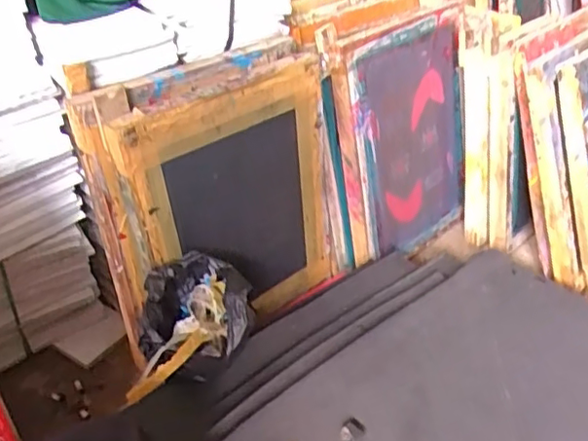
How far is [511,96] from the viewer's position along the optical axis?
3.454 feet

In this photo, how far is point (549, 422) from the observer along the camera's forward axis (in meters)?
0.749

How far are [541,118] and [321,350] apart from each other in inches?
21.75

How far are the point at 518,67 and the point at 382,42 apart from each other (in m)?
0.242

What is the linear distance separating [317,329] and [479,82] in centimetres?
56.4

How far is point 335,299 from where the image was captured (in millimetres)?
956

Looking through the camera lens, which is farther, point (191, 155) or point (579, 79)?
point (579, 79)

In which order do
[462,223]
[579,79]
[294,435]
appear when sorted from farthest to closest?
[462,223]
[579,79]
[294,435]

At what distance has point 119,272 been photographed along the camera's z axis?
867 mm

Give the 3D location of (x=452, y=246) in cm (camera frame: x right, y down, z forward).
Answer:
(33.4, 5.6, 125.2)

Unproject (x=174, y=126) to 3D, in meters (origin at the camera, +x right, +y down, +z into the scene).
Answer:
(-0.155, -0.123, 0.784)

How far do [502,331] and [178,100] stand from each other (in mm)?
559

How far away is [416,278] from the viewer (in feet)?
3.247

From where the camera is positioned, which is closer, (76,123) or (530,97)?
(76,123)

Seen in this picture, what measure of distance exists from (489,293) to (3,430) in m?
0.698

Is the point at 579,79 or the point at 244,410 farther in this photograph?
the point at 579,79

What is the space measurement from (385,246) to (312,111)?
0.329 meters

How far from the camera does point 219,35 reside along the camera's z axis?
0.880 m

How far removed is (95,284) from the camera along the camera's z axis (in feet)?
3.352

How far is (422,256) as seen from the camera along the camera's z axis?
48.26 inches

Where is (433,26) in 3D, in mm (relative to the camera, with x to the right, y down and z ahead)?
(251, -347, 1071)

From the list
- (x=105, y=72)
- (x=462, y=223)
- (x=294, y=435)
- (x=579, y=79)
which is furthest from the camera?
(x=462, y=223)

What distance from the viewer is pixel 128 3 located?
82.7 cm
